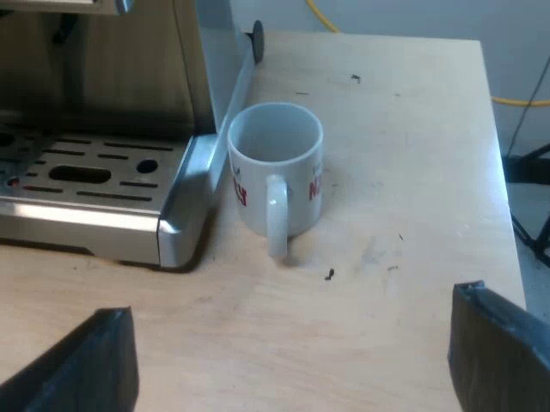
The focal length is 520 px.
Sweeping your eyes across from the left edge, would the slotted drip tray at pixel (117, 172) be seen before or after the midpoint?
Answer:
before
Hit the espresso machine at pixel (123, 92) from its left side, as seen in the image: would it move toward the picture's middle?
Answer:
yes
